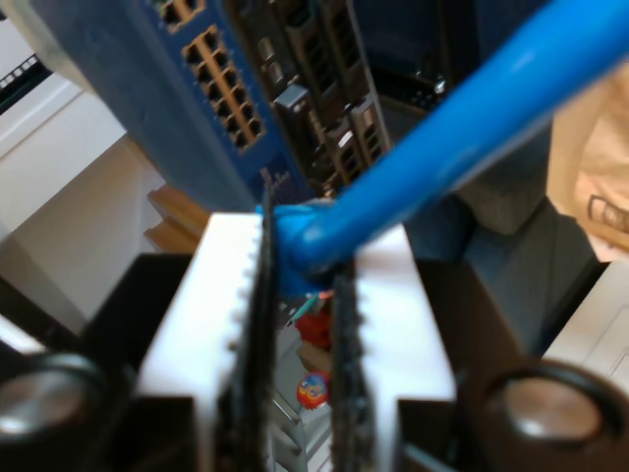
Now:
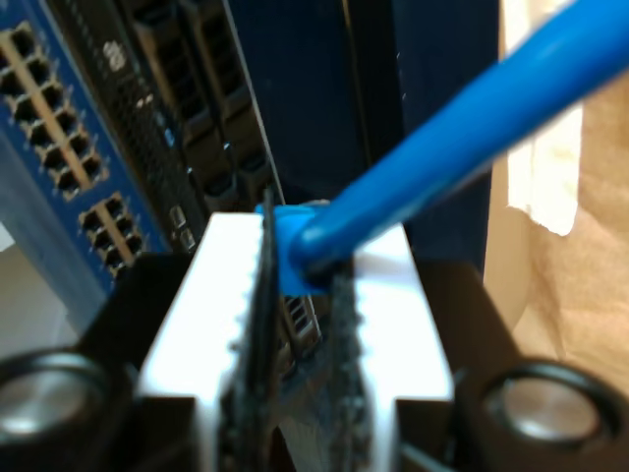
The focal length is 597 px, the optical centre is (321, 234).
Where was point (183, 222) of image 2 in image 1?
[268, 57]
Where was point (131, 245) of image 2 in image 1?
[226, 80]
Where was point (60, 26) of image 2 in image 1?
out of view
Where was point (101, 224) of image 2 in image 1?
[199, 59]
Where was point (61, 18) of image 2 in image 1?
out of view
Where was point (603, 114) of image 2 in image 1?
out of view
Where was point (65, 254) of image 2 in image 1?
[169, 97]
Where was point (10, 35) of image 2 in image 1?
out of view
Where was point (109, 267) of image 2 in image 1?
[210, 102]
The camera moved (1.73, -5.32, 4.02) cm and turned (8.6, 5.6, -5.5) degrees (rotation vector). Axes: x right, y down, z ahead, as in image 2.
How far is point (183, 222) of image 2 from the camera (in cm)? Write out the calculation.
In image 1: (268, 57)
Lens distortion: small
With the camera's turn undone = (268, 57) rotated by (-8.6, -5.6, 5.5) degrees = (224, 143)
Shift in y = 143 - 222 = -79 px
Pixels from centre = 143 - 234 = -91 px
Depth = (focal length × move down - pixels from centre × move ahead) / shift = (597 × (-5.32) - (-91) × 4.02) / (-79) = (-3176.04 - (-365.82)) / (-79) = -2810.22 / (-79) = 35.6 cm
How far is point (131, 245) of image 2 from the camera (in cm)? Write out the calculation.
In image 1: (226, 80)
Lens distortion: small
With the camera's turn undone = (226, 80) rotated by (-8.6, -5.6, 5.5) degrees = (180, 160)
Shift in y = 160 - 245 = -85 px
Pixels from centre = 160 - 234 = -74 px
Depth = (focal length × move down - pixels from centre × move ahead) / shift = (597 × (-5.32) - (-74) × 4.02) / (-85) = (-3176.04 - (-297.48)) / (-85) = -2878.56 / (-85) = 33.9 cm
